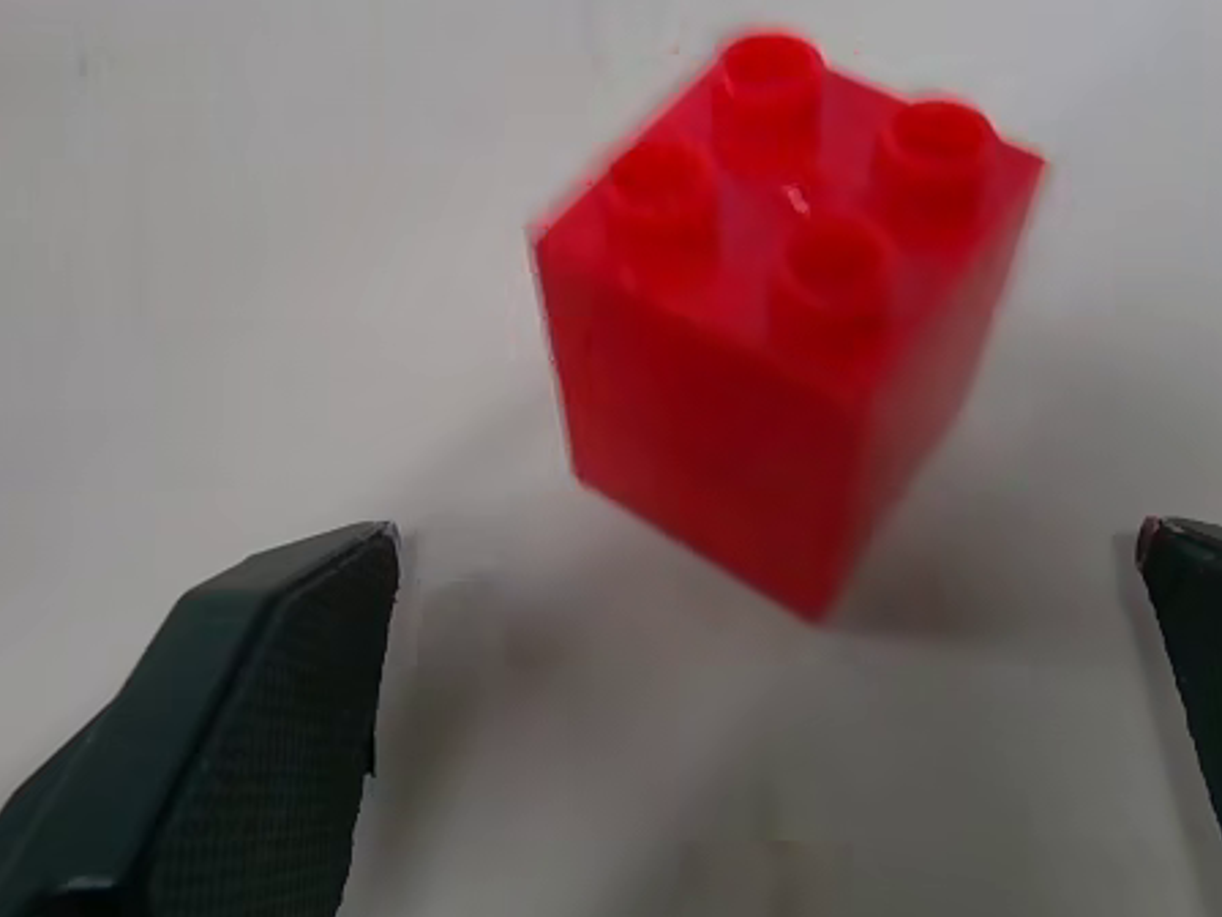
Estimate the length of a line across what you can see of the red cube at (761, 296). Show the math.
True size ≈ 4.6 cm
Endpoints: (629, 509), (888, 94)
Size in pixels = √((888 − 629)² + (509 − 94)²) = 489 px
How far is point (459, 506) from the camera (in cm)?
11.2
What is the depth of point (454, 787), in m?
0.10
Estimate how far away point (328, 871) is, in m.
0.08
